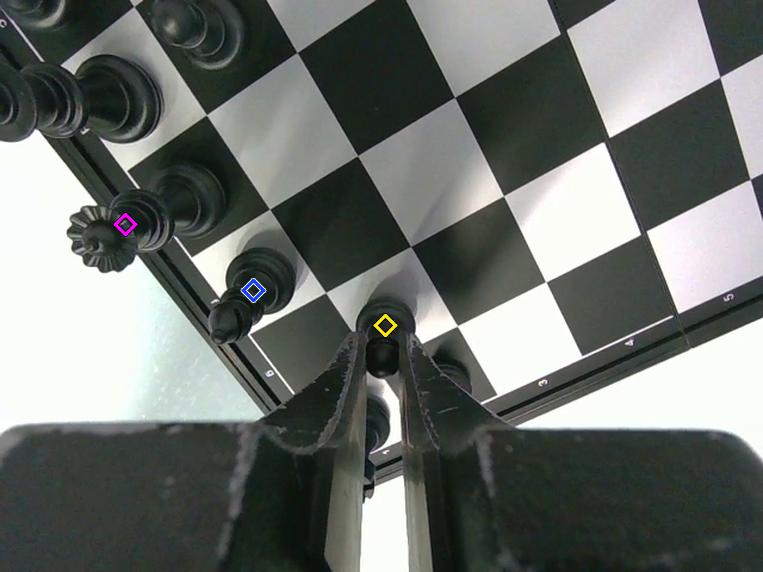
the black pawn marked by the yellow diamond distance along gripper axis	1.2 centimetres
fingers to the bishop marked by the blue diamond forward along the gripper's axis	1.3 centimetres
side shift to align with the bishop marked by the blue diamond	4.2 centimetres to the left
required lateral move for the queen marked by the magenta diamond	left
